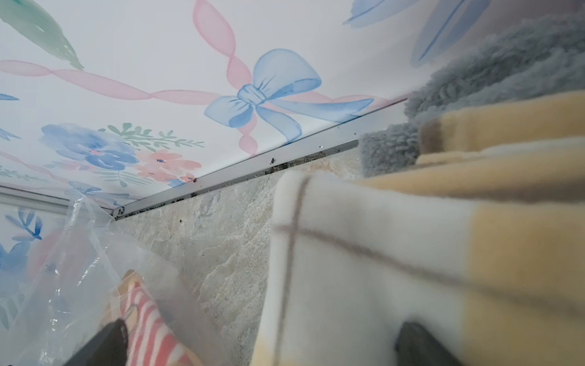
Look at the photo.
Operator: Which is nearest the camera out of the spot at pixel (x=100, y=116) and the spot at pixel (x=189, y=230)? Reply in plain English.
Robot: The spot at pixel (x=100, y=116), it seems.
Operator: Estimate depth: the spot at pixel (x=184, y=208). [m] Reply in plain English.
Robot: About 0.510 m.
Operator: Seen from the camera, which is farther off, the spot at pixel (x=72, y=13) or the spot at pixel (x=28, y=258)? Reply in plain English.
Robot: The spot at pixel (x=28, y=258), it's more distant.
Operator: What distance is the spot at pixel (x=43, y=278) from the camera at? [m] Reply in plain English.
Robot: Around 0.678 m.
